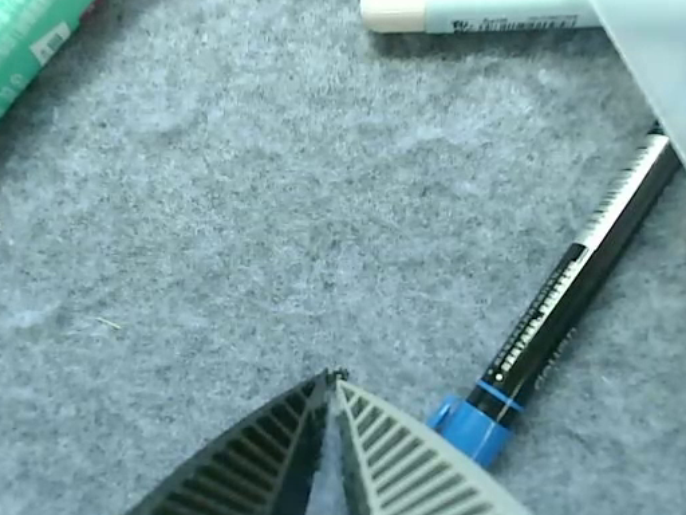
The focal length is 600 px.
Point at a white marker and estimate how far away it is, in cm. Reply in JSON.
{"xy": [495, 6], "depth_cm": 13.2}
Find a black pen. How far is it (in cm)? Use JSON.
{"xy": [560, 313], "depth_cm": 12.5}
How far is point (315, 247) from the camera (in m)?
0.140
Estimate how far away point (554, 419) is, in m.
0.131
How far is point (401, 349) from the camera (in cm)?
13.7
